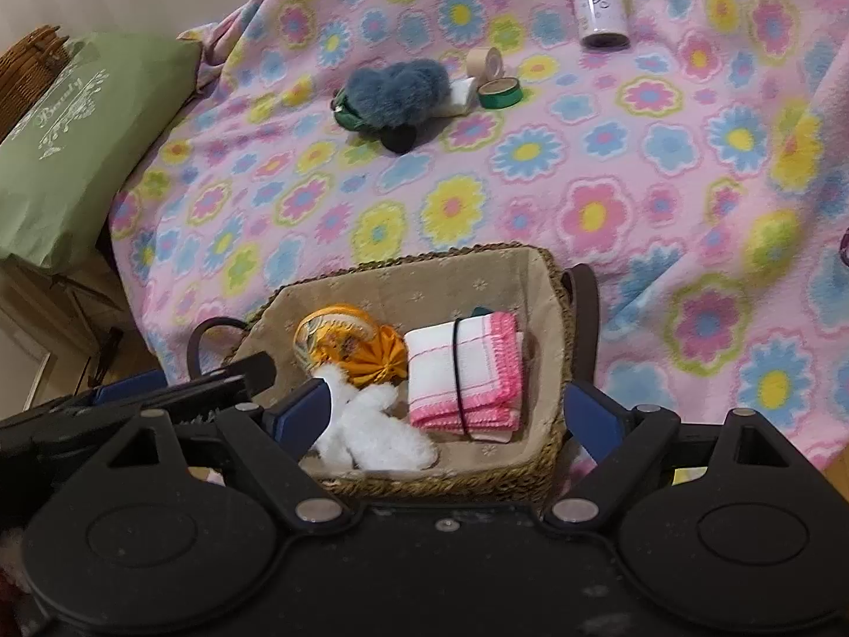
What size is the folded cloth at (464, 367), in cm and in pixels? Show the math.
Actual span ≈ 7.8 cm
Opposite edges: (462, 319), (468, 437)
Apparent span = √((468 - 462)² + (437 - 319)²) = 118 px
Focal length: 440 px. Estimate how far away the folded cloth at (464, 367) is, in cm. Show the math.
Distance from the camera = focal length · actual span / apparent span = 440 · 7.8 / 118 = 29.1 cm
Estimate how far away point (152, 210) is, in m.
0.517
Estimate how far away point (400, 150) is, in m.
0.437
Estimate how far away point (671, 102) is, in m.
0.349
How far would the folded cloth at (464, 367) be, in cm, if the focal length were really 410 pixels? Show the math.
Distance from the camera = focal length · actual span / apparent span = 410 · 7.8 / 118 = 27.1 cm
